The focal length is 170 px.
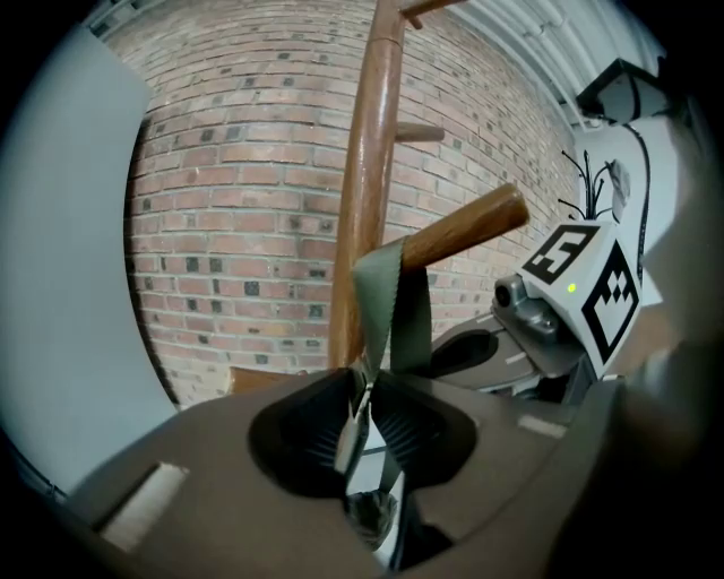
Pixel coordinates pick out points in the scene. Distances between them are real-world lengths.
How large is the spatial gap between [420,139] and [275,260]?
399mm

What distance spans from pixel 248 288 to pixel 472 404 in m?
0.50

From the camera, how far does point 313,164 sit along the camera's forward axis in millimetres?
357

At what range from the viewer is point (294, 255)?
1.356ft

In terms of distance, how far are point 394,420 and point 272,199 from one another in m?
0.47

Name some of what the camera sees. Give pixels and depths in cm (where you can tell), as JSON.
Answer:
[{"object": "olive bag strap", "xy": [390, 300]}, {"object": "short peg", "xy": [458, 232], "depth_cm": 6.0}]

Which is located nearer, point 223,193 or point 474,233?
point 474,233

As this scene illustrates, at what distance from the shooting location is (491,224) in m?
0.05

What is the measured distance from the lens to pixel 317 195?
38.3cm

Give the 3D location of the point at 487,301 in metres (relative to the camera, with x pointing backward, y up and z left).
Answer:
(-0.639, -0.056, -0.545)

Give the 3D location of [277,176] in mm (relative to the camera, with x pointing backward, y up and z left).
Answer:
(-345, 271, 202)

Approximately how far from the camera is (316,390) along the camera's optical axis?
0.07 metres

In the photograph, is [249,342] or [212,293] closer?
[212,293]

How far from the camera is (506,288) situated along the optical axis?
4.20 inches

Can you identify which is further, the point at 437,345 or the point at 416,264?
the point at 437,345

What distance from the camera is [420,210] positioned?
1.494ft

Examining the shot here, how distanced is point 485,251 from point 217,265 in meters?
0.88

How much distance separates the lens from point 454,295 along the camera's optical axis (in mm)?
578
